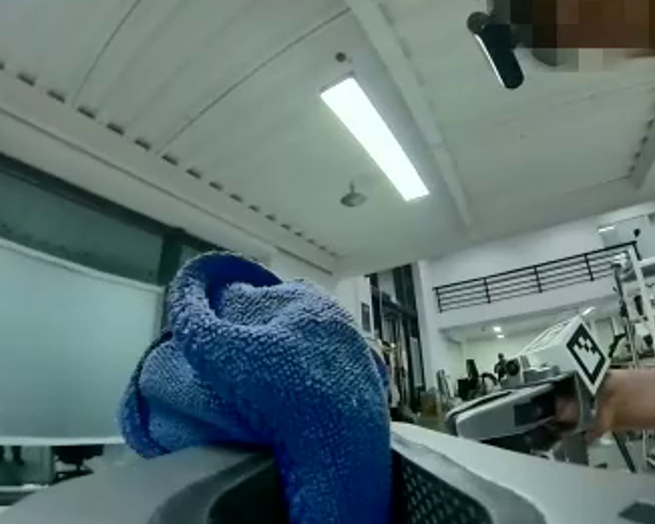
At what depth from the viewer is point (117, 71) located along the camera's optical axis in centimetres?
150.9

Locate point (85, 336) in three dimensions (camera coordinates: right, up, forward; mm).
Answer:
(-1777, -522, 1866)

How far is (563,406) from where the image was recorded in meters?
0.22

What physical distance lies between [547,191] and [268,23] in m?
3.03

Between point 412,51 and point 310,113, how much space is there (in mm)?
781

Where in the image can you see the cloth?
[276,386]

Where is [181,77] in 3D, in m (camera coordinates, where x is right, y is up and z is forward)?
(-0.898, 1.145, 1.637)

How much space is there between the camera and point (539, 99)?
174.7cm

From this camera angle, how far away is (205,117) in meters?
1.96

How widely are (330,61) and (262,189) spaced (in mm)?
1424

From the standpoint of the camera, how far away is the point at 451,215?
3280mm

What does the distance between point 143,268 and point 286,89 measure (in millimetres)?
1910

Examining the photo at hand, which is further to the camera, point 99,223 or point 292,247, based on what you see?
point 292,247

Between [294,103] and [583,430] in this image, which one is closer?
[583,430]

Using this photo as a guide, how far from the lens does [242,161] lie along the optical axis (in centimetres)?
242.0

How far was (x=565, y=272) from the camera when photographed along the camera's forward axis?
6597 mm

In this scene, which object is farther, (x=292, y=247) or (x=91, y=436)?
(x=292, y=247)

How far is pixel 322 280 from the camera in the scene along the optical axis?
4.04 meters
